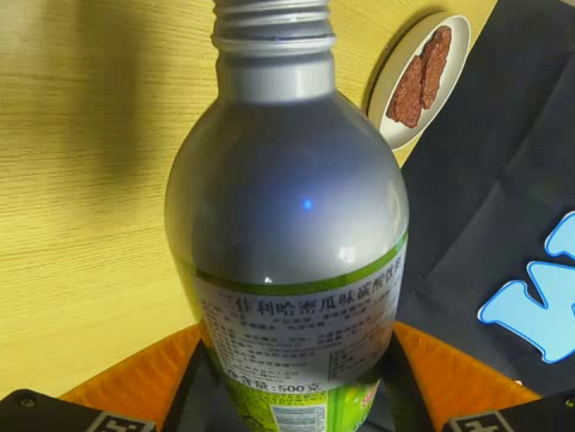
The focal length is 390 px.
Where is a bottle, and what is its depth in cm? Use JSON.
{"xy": [287, 190], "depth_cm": 7.6}
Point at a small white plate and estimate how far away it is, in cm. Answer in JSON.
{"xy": [398, 134], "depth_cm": 50.2}
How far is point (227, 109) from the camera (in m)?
0.083
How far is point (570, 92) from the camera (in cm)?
58.5
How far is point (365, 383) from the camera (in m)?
0.113
